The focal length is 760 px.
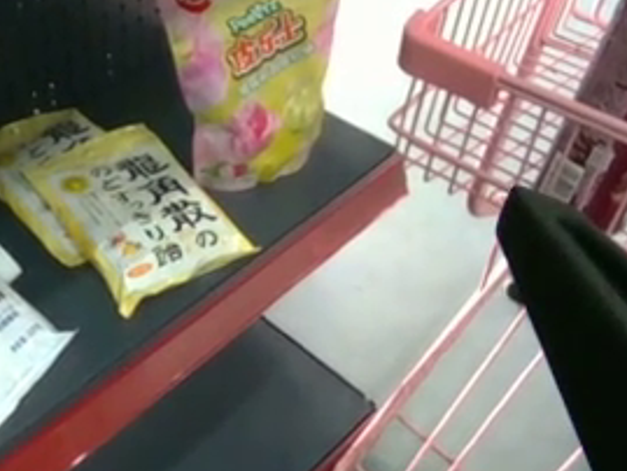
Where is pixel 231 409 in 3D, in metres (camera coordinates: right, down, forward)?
(-0.101, 0.214, 0.924)

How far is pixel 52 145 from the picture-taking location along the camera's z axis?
0.67 m

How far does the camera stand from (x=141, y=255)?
0.59m

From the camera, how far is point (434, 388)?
1.15 metres

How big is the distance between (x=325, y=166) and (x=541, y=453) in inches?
23.34

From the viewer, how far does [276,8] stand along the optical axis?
632 millimetres

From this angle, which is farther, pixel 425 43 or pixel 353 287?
pixel 353 287

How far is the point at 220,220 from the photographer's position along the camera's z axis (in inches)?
25.11

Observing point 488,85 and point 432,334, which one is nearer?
point 488,85

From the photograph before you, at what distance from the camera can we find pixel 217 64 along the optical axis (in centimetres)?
61.5

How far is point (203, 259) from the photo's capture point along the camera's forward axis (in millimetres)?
606

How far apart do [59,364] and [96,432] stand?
5.7 centimetres

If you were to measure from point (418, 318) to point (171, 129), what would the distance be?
2.101 feet

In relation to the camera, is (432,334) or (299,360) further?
(432,334)

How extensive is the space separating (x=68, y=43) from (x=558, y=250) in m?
0.68

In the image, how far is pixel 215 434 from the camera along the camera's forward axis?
89.6 cm

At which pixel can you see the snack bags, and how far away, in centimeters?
(155, 220), 61.7 centimeters

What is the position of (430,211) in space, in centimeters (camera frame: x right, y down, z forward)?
(20.0, -4.1, 143.0)
